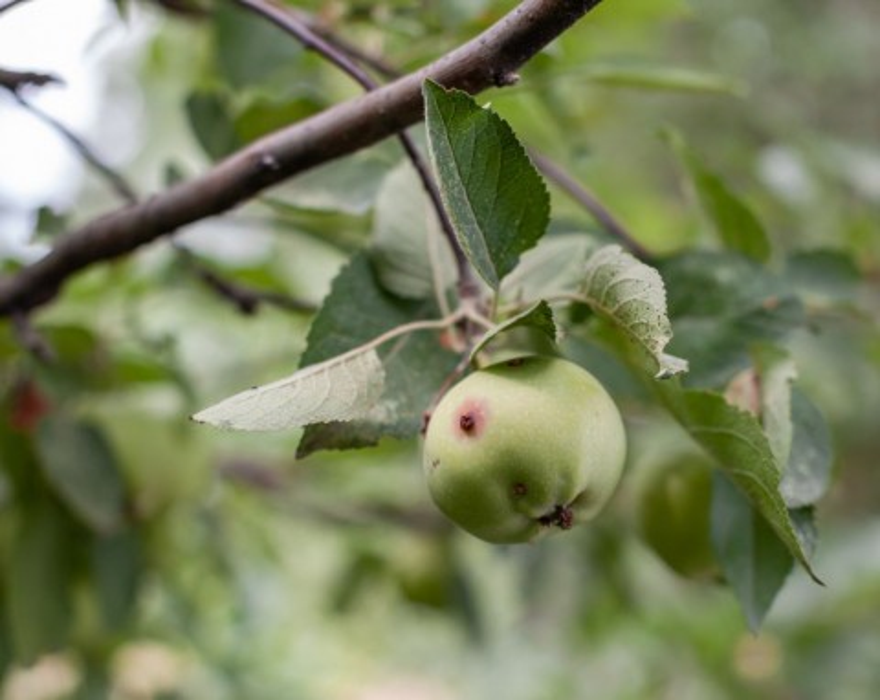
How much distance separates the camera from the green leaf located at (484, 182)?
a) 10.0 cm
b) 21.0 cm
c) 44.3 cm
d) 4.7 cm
c
